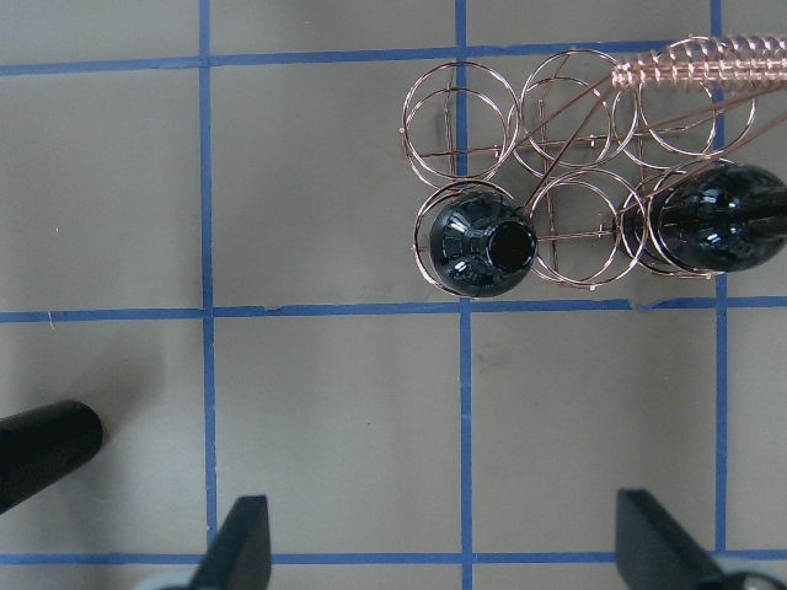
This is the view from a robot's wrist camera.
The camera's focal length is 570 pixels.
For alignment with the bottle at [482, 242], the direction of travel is right.
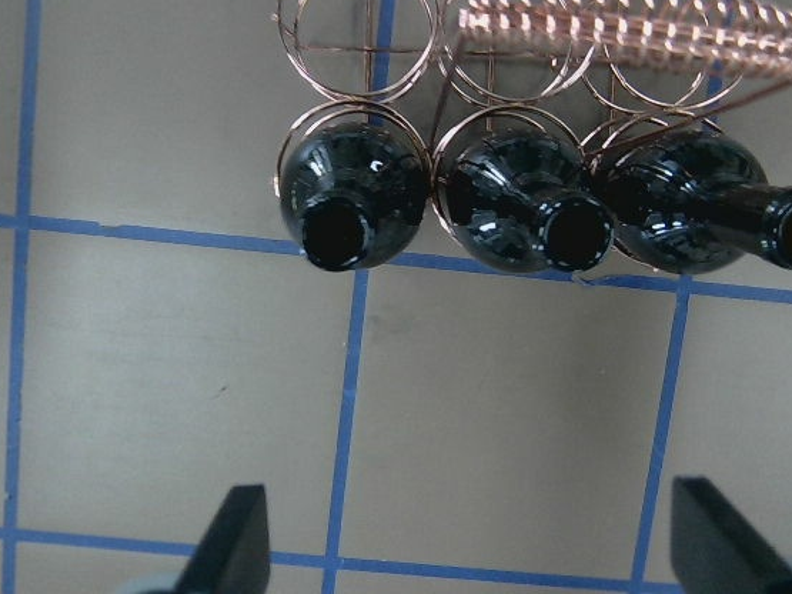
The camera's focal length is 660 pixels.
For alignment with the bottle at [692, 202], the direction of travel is right.
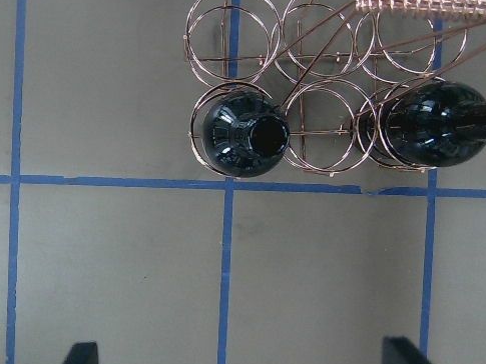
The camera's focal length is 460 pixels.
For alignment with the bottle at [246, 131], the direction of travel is right.
